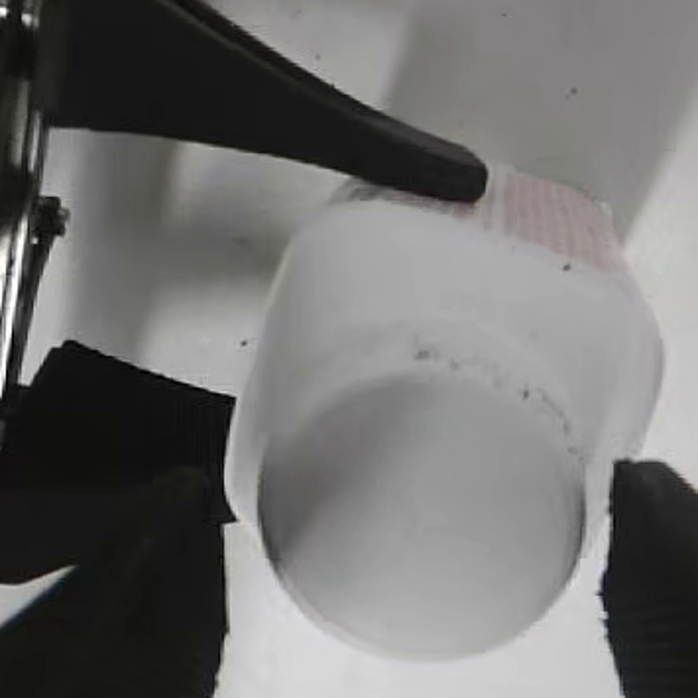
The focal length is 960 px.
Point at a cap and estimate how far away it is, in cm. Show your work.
Location: (419, 514)
Opposite edges: (260, 517), (582, 517)
Span in pixels = 582 - 260 = 322 px
Actual span ≈ 3.8 cm
Distance from the camera = focal length · actual span / span in pixels = 960 · 3.8 / 322 = 11.3 cm
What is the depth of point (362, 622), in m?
0.114
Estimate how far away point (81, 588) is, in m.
0.088
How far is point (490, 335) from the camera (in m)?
0.122
